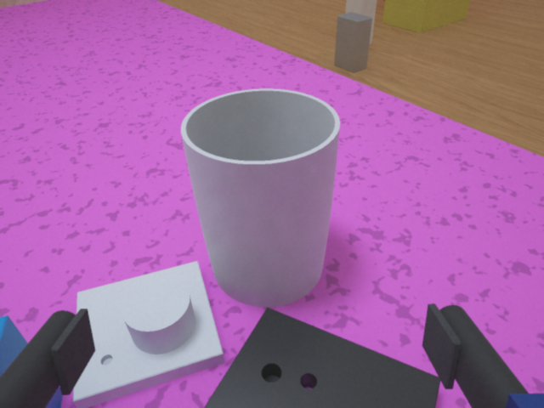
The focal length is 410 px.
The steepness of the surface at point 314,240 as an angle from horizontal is 88 deg.
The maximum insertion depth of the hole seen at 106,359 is 0.3 cm.
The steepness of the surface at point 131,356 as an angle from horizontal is 0 deg.
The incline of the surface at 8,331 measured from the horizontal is 90 deg.
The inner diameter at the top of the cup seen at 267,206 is 6.9 cm.
